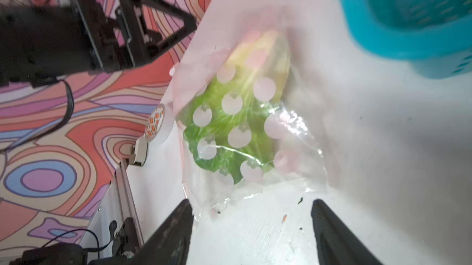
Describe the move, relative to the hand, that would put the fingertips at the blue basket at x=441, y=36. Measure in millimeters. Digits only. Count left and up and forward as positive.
(-82, +78, +22)
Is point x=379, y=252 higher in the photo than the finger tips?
no
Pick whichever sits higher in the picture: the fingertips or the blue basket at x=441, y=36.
the blue basket at x=441, y=36
